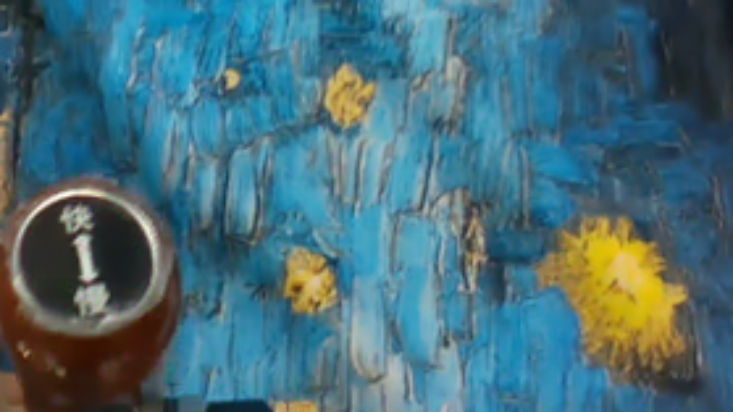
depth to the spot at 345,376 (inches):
18.3
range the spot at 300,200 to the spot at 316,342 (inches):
2.2
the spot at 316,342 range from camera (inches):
18.4
